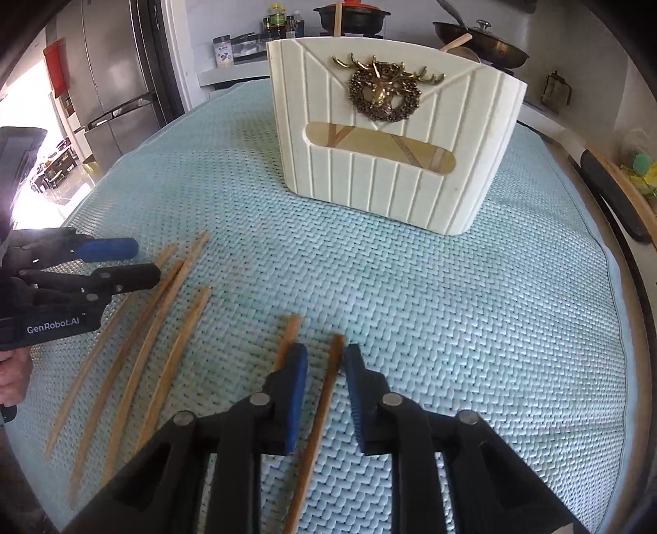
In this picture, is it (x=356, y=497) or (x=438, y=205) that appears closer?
(x=356, y=497)

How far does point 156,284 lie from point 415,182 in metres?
0.19

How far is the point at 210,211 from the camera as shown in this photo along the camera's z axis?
19.4 centimetres

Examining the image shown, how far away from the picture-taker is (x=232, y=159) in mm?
239

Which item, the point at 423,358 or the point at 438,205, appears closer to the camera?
the point at 423,358

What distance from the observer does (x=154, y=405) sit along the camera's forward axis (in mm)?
106

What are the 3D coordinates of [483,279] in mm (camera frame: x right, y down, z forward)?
(110, -4, 150)

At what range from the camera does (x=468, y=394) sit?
11.1cm

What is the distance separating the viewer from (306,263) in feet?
0.52

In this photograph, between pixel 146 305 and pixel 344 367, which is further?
pixel 146 305

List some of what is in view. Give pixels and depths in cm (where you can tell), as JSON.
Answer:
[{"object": "cream ribbed utensil holder", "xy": [390, 173], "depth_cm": 14.6}, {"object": "brass deer-head ornament", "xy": [384, 90], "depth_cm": 10.0}, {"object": "fridge", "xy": [110, 69]}]

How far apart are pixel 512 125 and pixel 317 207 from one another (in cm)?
15.2

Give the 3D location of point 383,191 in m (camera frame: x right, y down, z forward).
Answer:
(0.040, -0.063, 0.160)

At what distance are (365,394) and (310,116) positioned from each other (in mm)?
152

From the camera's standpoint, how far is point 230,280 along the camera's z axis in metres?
0.15

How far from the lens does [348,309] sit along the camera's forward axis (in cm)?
14.1

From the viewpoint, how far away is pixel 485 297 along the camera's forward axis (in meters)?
0.14

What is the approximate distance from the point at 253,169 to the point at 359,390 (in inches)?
8.81
